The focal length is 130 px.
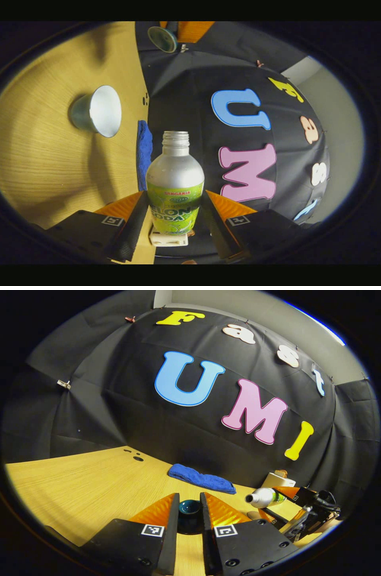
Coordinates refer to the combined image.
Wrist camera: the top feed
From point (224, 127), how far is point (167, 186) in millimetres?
543

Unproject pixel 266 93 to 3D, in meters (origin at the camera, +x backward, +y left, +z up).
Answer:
(-0.552, -0.432, 0.307)

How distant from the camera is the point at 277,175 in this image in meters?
0.53

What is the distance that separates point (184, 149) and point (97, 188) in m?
0.15

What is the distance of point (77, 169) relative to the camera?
0.10m

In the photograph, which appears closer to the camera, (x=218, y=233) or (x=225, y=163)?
(x=218, y=233)

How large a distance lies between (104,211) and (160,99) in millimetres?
622

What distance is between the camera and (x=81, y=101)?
0.286 feet

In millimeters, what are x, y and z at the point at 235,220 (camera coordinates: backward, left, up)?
(-69, -34, -61)

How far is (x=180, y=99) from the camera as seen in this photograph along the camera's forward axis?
1.975 ft

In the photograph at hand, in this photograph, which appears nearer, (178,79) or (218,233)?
(218,233)

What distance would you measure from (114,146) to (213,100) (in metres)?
0.52

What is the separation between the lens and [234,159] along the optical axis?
558mm

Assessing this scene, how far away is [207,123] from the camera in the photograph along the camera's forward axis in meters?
0.60

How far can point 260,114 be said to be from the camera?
58.9 centimetres

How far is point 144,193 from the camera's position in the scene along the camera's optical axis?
0.399 feet

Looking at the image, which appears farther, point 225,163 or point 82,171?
point 225,163
